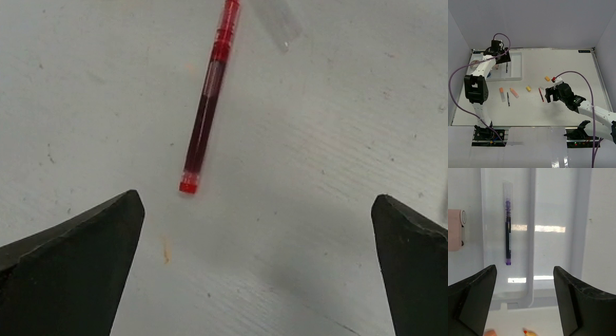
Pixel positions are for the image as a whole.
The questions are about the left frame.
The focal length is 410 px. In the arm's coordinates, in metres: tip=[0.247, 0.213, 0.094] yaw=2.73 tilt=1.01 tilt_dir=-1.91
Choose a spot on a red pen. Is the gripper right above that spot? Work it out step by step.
Red pen: at (209, 101)
Where the gripper would land: (278, 206)
Error right in the image ≈ -0.038 m
Error up in the image ≈ 0.058 m
Image right, in the arm's axes = (cos(yaw), sin(yaw)) = (cos(2.73), sin(2.73)) = (-0.916, 0.400)
Image up, in the arm's axes = (-sin(yaw), cos(yaw)) = (-0.400, -0.916)
Move = error right × image right + error up × image up = -0.038 × (-0.916, 0.400) + 0.058 × (-0.400, -0.916) = (0.012, -0.068) m
New position = tip + move = (0.247, 0.213) + (0.012, -0.068) = (0.259, 0.145) m
Length of the move = √(0.012² + (-0.068)²) = 0.069 m
Lined up (within 0.02 m)? 0.069 ≥ 0.02, so no
